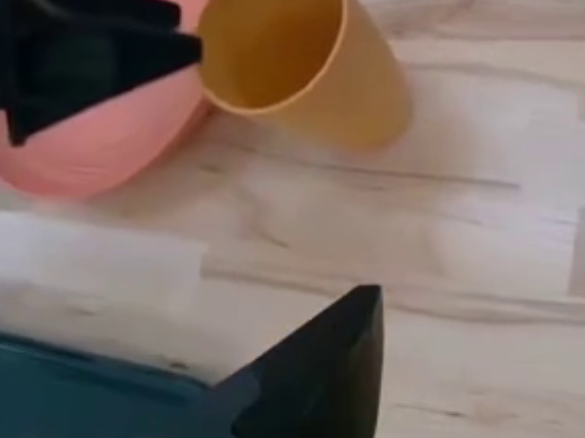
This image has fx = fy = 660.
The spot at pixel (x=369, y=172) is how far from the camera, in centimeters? 36.9cm
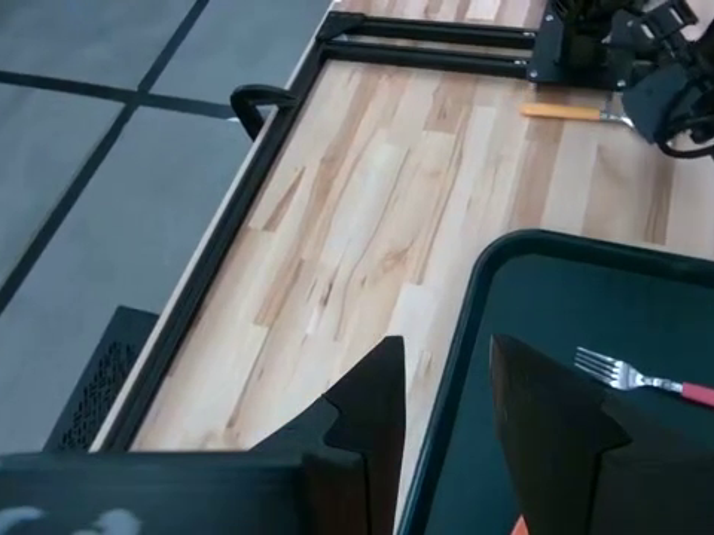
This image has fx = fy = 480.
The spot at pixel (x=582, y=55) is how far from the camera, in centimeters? 57.3cm
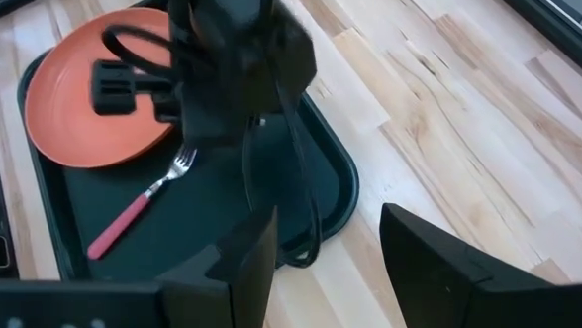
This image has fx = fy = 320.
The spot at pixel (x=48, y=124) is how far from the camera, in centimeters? 45.7cm
